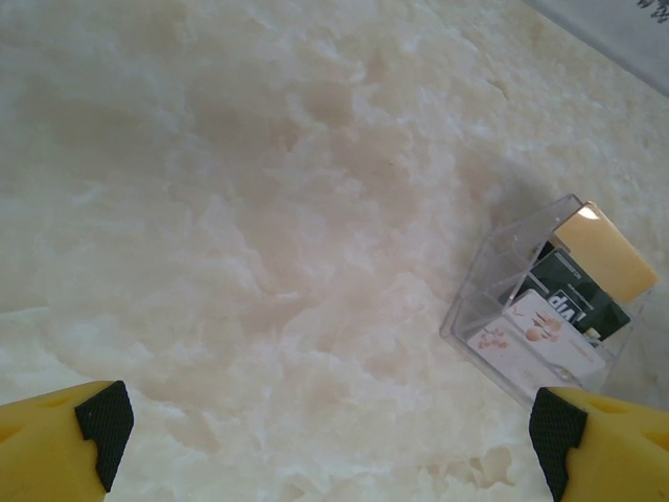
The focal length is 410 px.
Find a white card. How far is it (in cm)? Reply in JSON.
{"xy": [558, 342], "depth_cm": 27.8}
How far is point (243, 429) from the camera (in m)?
0.219
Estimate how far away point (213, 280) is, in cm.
22.7
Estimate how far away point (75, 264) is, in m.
0.200
